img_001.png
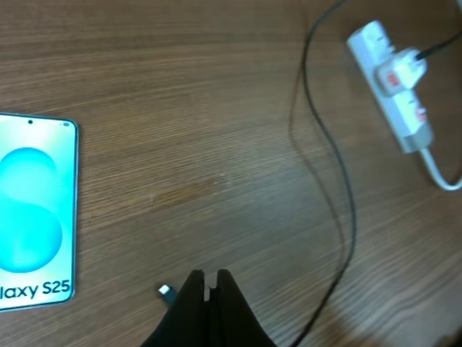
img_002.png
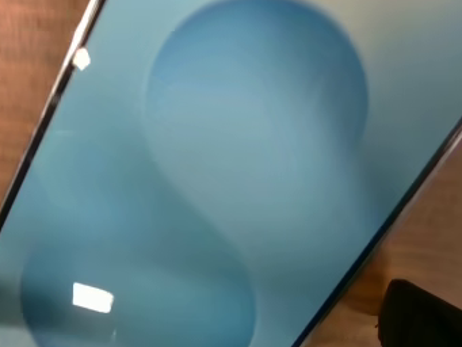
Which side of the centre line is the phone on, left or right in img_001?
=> left
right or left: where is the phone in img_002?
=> right
